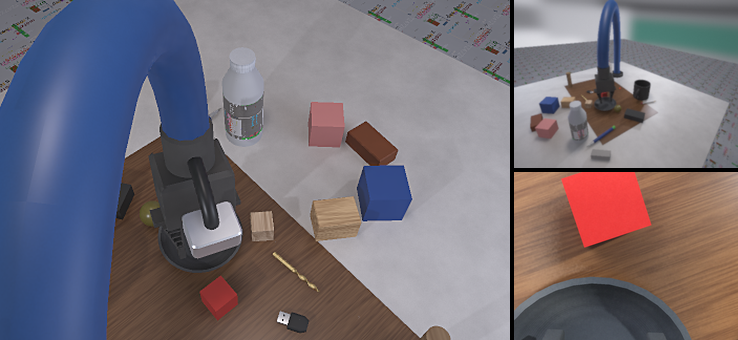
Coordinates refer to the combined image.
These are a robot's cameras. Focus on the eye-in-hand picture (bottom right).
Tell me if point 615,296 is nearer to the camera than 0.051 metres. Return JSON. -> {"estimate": false}
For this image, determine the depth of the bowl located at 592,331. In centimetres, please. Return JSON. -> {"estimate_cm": 12.0}
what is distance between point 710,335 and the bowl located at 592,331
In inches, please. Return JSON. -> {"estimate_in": 2.5}
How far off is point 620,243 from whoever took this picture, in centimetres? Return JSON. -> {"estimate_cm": 12.4}
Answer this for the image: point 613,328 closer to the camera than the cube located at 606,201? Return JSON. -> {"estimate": false}
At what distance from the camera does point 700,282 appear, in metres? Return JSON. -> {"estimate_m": 0.131}
